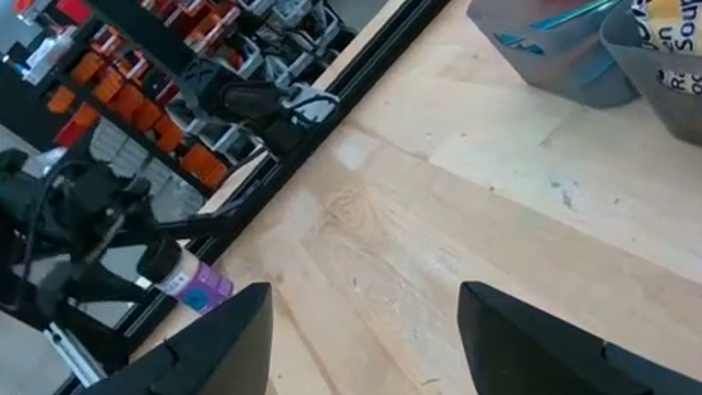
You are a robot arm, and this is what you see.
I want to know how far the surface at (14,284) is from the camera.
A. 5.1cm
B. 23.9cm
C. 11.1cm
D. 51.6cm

D. 51.6cm

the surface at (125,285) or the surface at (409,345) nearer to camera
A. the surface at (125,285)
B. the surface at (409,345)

B. the surface at (409,345)

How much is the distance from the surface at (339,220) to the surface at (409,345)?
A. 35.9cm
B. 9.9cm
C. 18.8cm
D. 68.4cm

C. 18.8cm

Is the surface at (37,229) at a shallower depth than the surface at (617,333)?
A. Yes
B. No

B. No

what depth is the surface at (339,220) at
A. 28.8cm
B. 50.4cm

B. 50.4cm

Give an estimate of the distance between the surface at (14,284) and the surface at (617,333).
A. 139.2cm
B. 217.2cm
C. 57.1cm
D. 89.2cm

C. 57.1cm

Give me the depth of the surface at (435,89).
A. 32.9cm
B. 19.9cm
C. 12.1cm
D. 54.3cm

D. 54.3cm

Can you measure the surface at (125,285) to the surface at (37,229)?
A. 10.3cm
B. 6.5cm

A. 10.3cm

